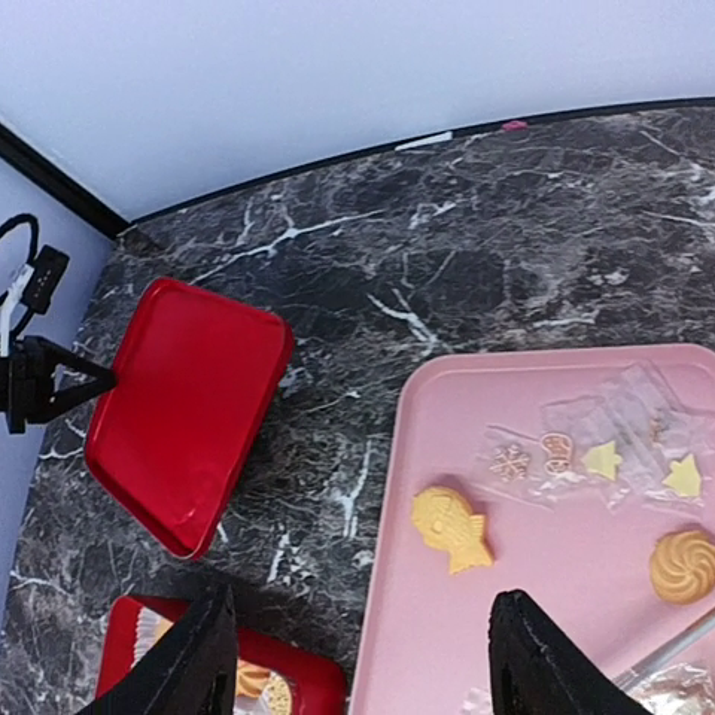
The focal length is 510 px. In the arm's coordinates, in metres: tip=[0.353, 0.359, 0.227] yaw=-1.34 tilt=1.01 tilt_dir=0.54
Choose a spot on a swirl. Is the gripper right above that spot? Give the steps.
Swirl: pixel (684, 562)
Where the gripper would land: (526, 605)
Error right in the picture ≈ 0.093 m
Error up in the picture ≈ 0.010 m
Picture right, in the arm's axes = (cos(yaw), sin(yaw)) = (cos(-1.34), sin(-1.34)) = (0.229, -0.973)
Picture up, in the arm's axes = (-sin(yaw), cos(yaw)) = (0.973, 0.229)
Move = error right × picture right + error up × picture up = 0.093 × (0.229, -0.973) + 0.010 × (0.973, 0.229) = (0.031, -0.088) m
Target = tip + move = (0.353, 0.359) + (0.031, -0.088) = (0.384, 0.271) m
Distance to move = √(0.031² + (-0.088)²) = 0.093 m
Lined up (within 0.02 m)? 0.093 ≥ 0.02, so no
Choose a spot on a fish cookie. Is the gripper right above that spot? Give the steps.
Fish cookie: pixel (443, 517)
Where the gripper would land: (526, 605)
Error right in the picture ≈ -0.042 m
Error up in the picture ≈ 0.056 m
Picture right, in the arm's axes = (cos(yaw), sin(yaw)) = (cos(-1.34), sin(-1.34)) = (0.229, -0.973)
Picture up, in the arm's axes = (-sin(yaw), cos(yaw)) = (0.973, 0.229)
Move = error right × picture right + error up × picture up = -0.042 × (0.229, -0.973) + 0.056 × (0.973, 0.229) = (0.045, 0.054) m
Target = tip + move = (0.353, 0.359) + (0.045, 0.054) = (0.398, 0.413) m
Distance to move = √(0.045² + 0.054²) = 0.070 m
Lined up (within 0.02 m)? 0.070 ≥ 0.02, so no
